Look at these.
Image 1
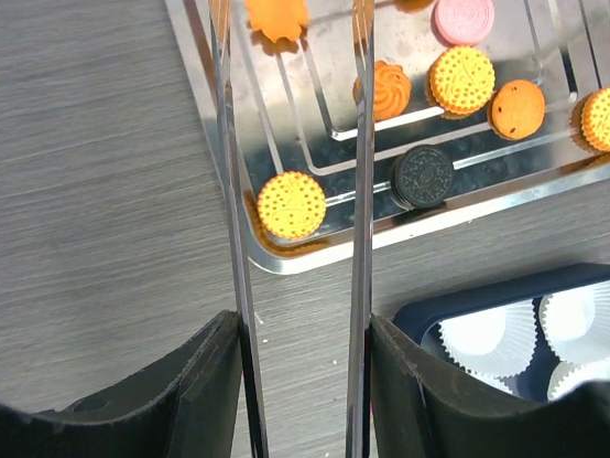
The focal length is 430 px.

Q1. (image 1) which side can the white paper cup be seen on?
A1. Right

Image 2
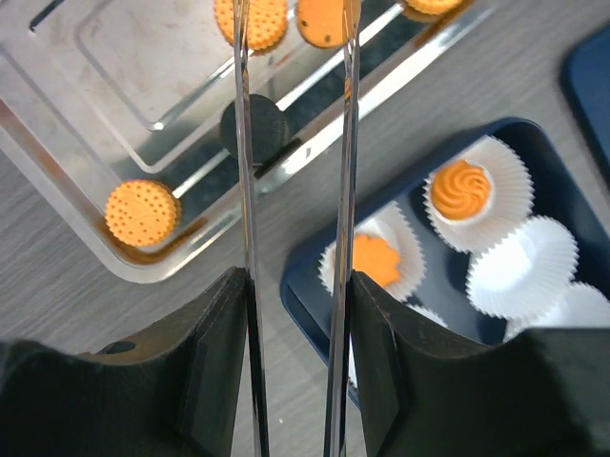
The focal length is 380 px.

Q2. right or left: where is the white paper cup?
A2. Right

